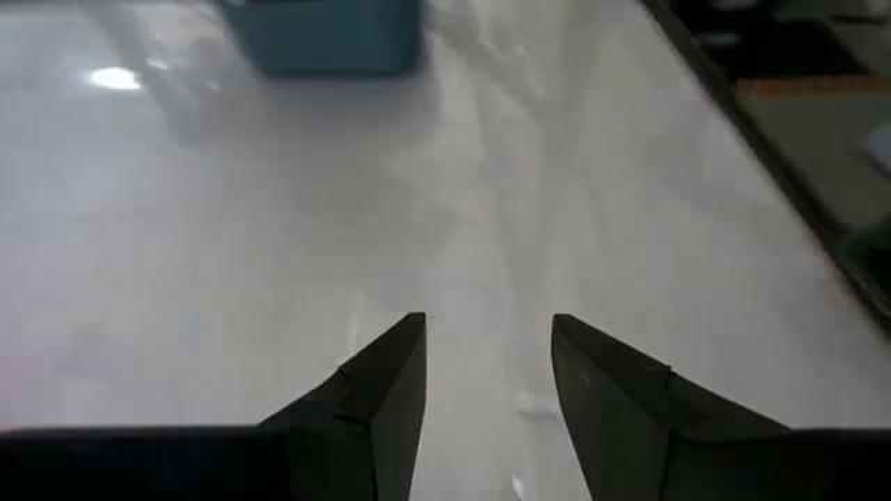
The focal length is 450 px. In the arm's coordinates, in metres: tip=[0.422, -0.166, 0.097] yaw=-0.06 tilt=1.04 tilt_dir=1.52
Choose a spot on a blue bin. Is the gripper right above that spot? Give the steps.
Blue bin: pixel (311, 36)
Going straight down, the gripper lands at: (480, 450)
Error right in the image: about -0.104 m
Error up in the image: about 0.255 m
Image right, in the arm's axes = (cos(yaw), sin(yaw)) = (cos(-0.06), sin(-0.06)) = (0.998, -0.060)
Image up, in the arm's axes = (-sin(yaw), cos(yaw)) = (0.060, 0.998)
Move = error right * image right + error up * image up = -0.104 * (0.998, -0.060) + 0.255 * (0.060, 0.998) = (-0.088, 0.261) m
Goal = tip + move = (0.422, -0.166) + (-0.088, 0.261) = (0.334, 0.095) m
Length of the move = sqrt((-0.088)^2 + 0.261^2) = 0.275 m
Lined up (within 0.02 m)? 0.275 >= 0.02, so no
